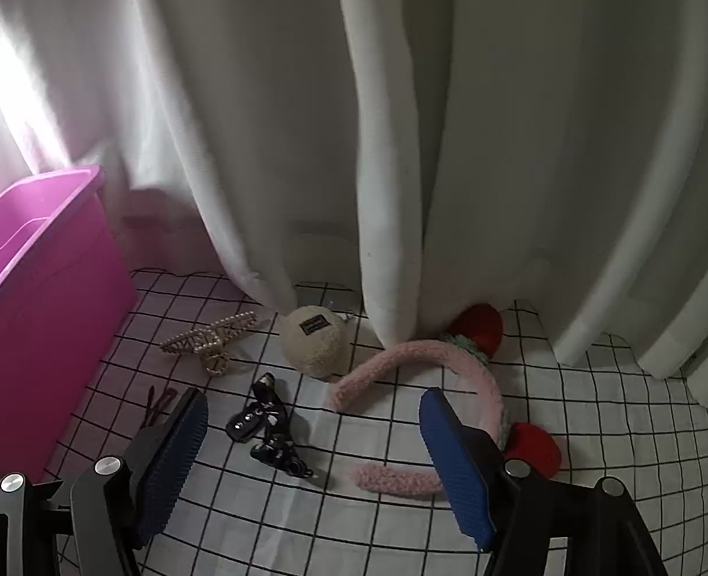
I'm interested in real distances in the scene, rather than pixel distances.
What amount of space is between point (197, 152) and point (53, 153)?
0.883 feet

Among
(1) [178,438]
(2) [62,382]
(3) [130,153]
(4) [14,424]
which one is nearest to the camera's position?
(1) [178,438]

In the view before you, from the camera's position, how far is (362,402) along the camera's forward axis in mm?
327

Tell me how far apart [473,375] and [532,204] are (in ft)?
0.539

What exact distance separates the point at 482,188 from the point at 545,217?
0.105 metres

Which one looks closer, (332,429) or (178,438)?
(178,438)

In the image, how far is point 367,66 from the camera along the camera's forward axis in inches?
6.97

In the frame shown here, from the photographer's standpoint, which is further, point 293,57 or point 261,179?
point 261,179

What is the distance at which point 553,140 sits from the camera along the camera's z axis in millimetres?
232

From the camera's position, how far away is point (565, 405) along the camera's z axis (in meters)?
0.317

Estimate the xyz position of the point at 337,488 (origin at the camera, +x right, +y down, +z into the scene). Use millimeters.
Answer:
(-11, 169, 269)

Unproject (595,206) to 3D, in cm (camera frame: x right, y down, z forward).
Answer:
(22.4, -7.7, 26.9)

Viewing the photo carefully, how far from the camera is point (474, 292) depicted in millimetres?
335

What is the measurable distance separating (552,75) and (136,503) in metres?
0.308

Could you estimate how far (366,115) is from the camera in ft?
0.663

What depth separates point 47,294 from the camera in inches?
9.69

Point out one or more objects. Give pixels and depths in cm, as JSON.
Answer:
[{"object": "checked table", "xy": [602, 437], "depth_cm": 28.8}]

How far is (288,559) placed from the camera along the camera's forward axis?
0.223 m
